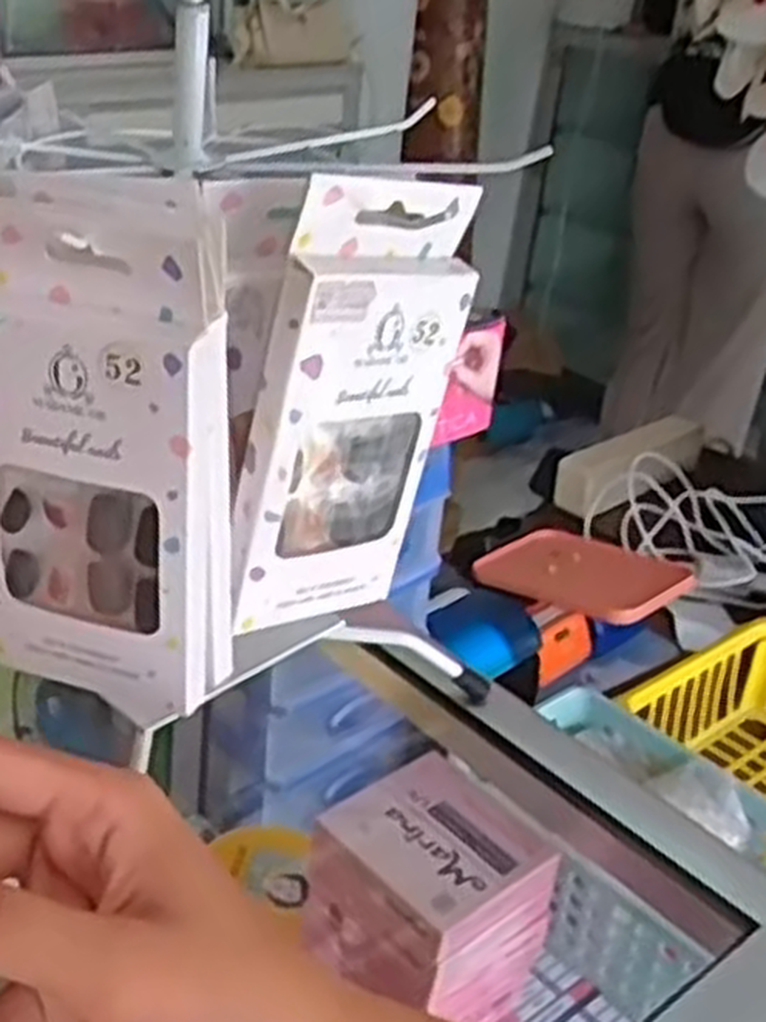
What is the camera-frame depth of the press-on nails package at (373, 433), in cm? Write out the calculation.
Opposite edges: (403, 180), (300, 621)
Real size across the line of sight ≈ 13.9 cm
Apparent size = √((403 - 300)² + (621 - 180)²) = 453 px
Focal length ≈ 1180 px
Depth = focal length · real size / apparent size = 1180 · 13.9 / 453 = 36.2 cm
